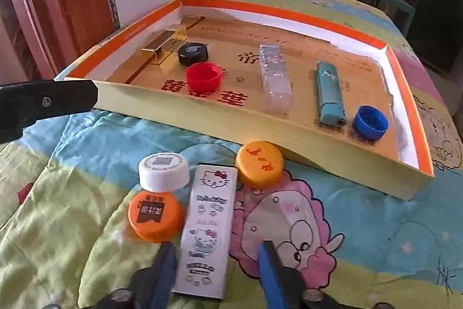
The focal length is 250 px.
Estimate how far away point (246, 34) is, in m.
0.270
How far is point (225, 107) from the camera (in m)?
0.146
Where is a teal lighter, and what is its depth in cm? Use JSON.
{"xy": [329, 93], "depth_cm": 18.5}
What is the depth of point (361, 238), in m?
0.134
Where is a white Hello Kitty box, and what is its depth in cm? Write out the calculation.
Pixel: (208, 225)
Edge pixels: (184, 226), (230, 234)
Apparent size = sqrt((230 - 184)**2 + (234 - 226)**2) = 47 px
Actual size ~ 2.5 cm
Depth = focal length * actual size / apparent size = 250 * 2.5 / 47 = 13.3 cm
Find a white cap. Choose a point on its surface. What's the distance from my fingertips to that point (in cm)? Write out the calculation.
Where the fingertips would meet: pixel (221, 252), depth ~ 12.9 cm
White cap: pixel (163, 172), depth ~ 13.8 cm
Ahead = object depth - fingertip depth = 13.8 - 12.9 = 0.9 cm
Right of the fingertips ~ -3.2 cm
Down from the fingertips ~ -4.3 cm
Total distance = sqrt(ahead**2 + right**2 + down**2) = sqrt(0.9**2 + (-3.2)**2 + (-4.3)**2) = 5.4 cm
